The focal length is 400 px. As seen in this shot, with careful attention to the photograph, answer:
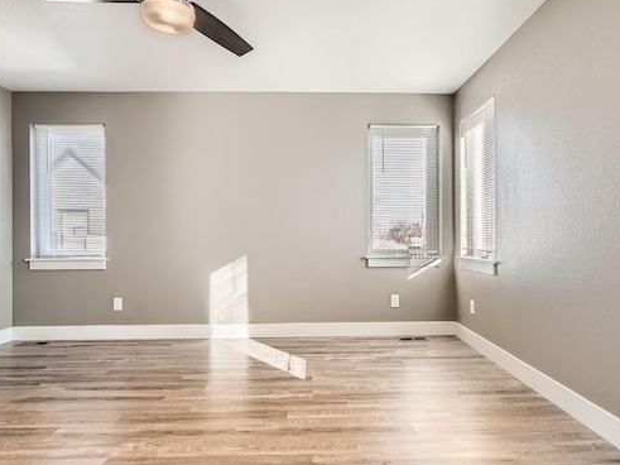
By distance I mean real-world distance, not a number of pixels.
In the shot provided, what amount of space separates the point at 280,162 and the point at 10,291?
9.61 feet

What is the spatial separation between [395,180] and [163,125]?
7.85 feet

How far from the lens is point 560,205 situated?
2293mm

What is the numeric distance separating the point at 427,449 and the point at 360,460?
0.34m

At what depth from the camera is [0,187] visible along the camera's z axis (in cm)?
400

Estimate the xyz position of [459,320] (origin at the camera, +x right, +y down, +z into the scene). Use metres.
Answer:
(1.49, 0.87, 3.95)

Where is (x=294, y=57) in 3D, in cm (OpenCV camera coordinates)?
(-11, -139, 325)

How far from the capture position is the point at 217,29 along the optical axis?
94.6 inches

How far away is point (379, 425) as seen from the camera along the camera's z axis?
211 cm

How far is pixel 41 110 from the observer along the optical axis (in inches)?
163

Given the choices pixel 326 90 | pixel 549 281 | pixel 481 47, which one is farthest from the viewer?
pixel 326 90

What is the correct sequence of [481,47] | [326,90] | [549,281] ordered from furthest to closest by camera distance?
[326,90] > [481,47] > [549,281]

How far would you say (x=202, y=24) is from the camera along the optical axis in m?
2.33

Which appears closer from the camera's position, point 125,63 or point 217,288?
point 125,63

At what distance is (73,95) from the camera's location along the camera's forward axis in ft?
13.6

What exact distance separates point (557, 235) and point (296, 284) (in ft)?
7.98

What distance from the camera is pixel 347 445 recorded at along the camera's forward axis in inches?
75.6

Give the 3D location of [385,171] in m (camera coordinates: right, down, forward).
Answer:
(0.78, -0.62, 4.10)

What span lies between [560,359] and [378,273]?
6.44ft

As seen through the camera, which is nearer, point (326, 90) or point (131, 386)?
point (131, 386)

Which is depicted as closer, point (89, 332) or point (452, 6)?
point (452, 6)

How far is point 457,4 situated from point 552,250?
1.61 metres

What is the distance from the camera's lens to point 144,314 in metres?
4.10
